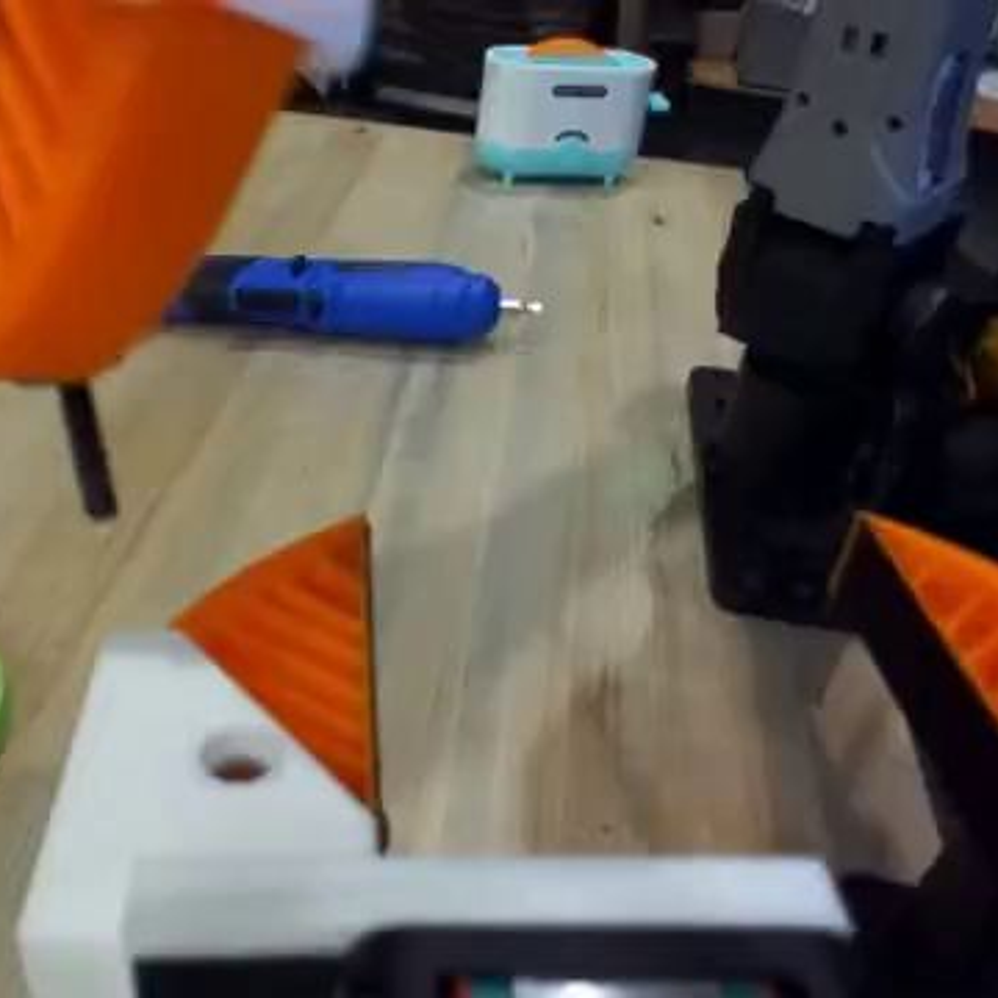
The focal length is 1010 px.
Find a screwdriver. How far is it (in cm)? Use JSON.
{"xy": [367, 300], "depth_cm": 56.4}
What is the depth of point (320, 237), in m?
0.71
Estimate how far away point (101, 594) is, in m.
0.41
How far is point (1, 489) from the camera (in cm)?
45.6
